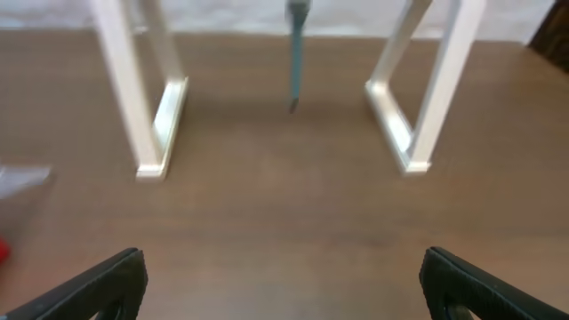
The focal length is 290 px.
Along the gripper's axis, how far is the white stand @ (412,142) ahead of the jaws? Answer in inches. ~8.4 inches
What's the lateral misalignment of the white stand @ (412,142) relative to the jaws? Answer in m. 0.134 meters to the right
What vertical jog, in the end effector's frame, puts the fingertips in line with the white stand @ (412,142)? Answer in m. 0.056 meters down
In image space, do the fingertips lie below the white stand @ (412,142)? yes
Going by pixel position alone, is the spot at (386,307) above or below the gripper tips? below
